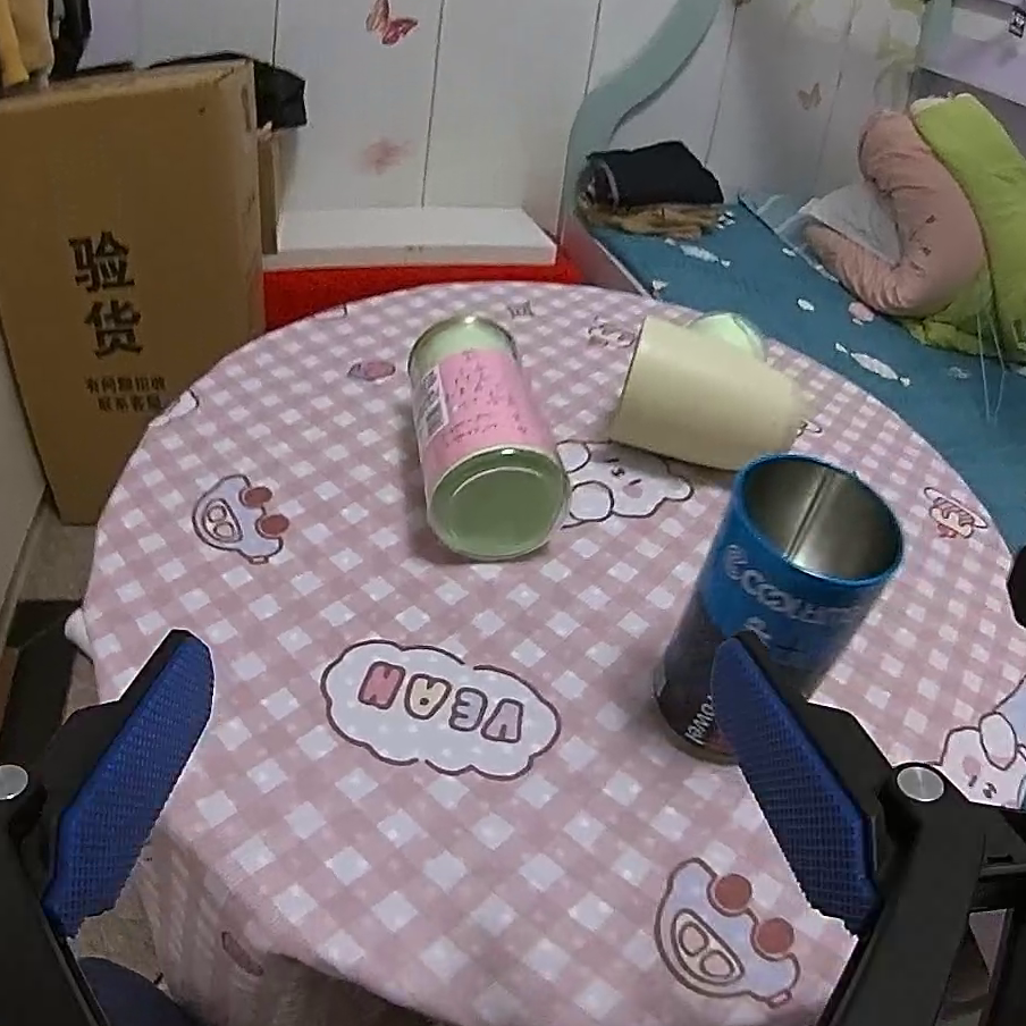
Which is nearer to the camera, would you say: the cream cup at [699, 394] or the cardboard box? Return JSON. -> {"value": "cream cup"}
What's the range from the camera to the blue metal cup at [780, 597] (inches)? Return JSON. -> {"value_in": 7.8}
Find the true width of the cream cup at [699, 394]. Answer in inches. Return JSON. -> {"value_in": 2.9}
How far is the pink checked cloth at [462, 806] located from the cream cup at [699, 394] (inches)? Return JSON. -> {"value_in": 9.8}
